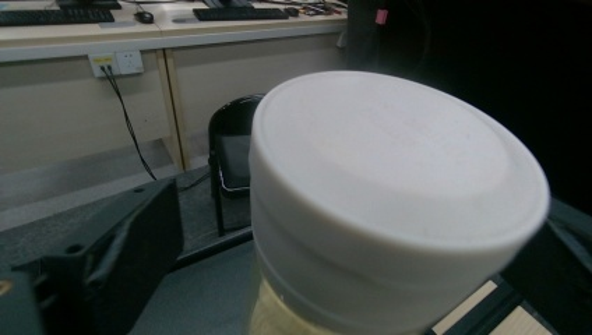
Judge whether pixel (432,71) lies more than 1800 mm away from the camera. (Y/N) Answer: N
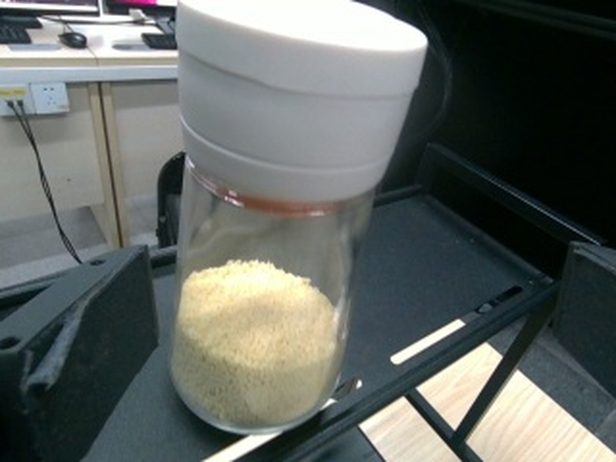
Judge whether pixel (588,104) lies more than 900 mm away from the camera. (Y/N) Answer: Y
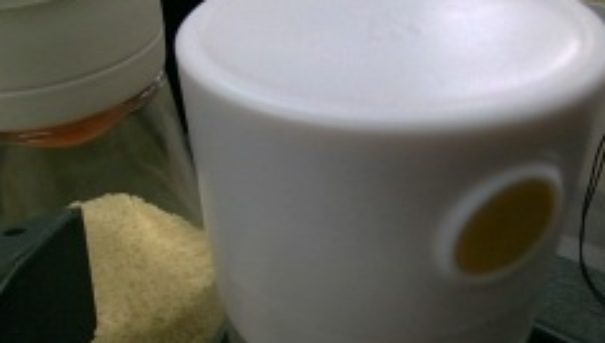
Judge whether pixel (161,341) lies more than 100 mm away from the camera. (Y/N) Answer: Y
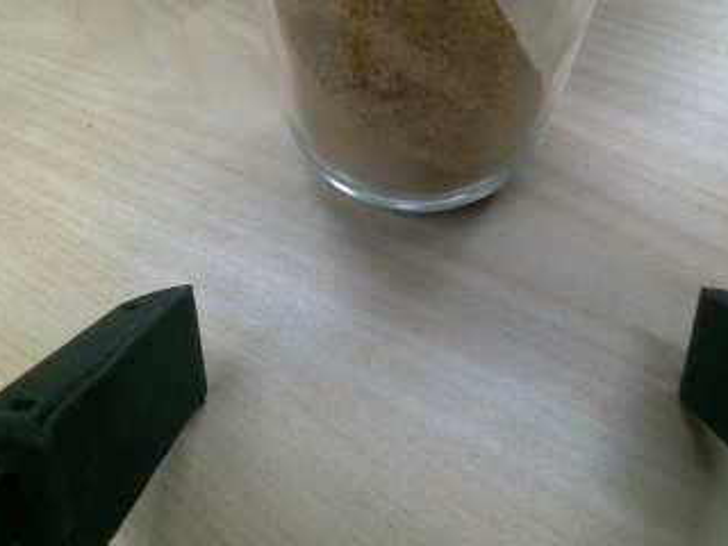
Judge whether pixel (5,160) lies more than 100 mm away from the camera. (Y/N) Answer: Y
